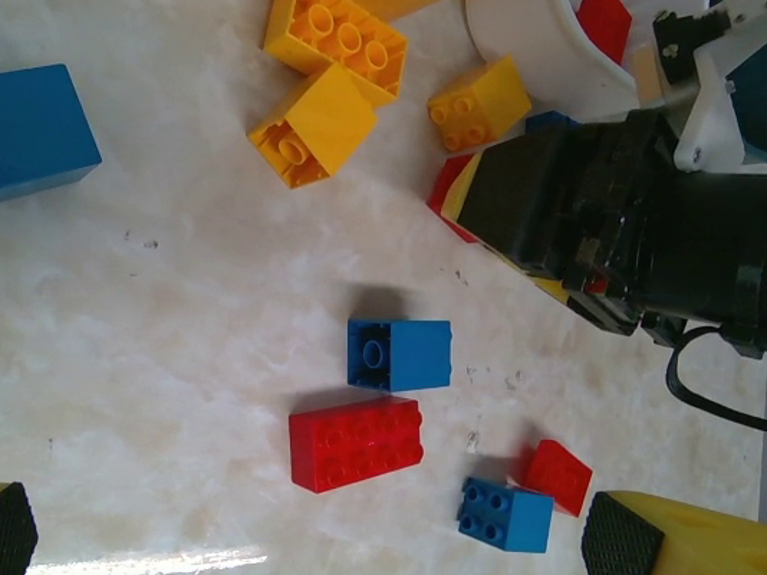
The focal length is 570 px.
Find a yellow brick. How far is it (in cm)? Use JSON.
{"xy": [318, 30], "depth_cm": 23.9}
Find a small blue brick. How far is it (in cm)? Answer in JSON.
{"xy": [509, 519], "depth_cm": 29.7}
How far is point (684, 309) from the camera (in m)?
0.202
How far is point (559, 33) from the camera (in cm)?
27.8
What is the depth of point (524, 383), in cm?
35.5
